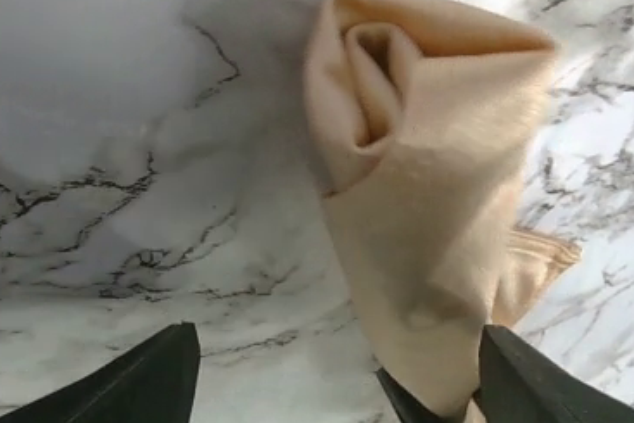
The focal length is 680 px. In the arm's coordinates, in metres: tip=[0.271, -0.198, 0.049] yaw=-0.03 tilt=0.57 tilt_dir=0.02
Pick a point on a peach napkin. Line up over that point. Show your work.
Peach napkin: pixel (424, 87)
Going straight down, the gripper lands at: (265, 244)
Gap right in the picture ~ 0.024 m
Gap up in the picture ~ 0.053 m
Picture right, in the arm's axes = (cos(yaw), sin(yaw)) = (cos(-0.03), sin(-0.03)) = (1.000, -0.030)
Picture up, in the arm's axes = (-sin(yaw), cos(yaw)) = (0.030, 1.000)
Move = gap right * picture right + gap up * picture up = 0.024 * (1.000, -0.030) + 0.053 * (0.030, 1.000) = (0.026, 0.052) m
Target = tip + move = (0.271, -0.198) + (0.026, 0.052) = (0.297, -0.146) m
Length of the move = sqrt(0.026**2 + 0.052**2) = 0.058 m
Already lined up (within 0.02 m)? 0.058 >= 0.02, so no
